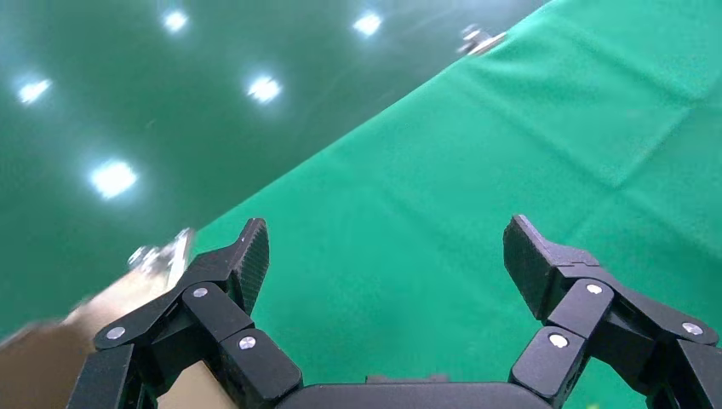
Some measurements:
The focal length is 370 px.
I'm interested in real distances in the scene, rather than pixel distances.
The straight-line distance between the spot at pixel <634, 216> and the spot at pixel <86, 169> is 0.753 m.
In terms of distance to the camera, between the spot at pixel <58, 289> and the spot at pixel <79, 54> the larger belongs to the spot at pixel <79, 54>.
As far as I can tell, the spot at pixel <622, 392> is 0.418 m from the camera.
Measured from the camera, the spot at pixel <634, 216> is 0.507 m away.
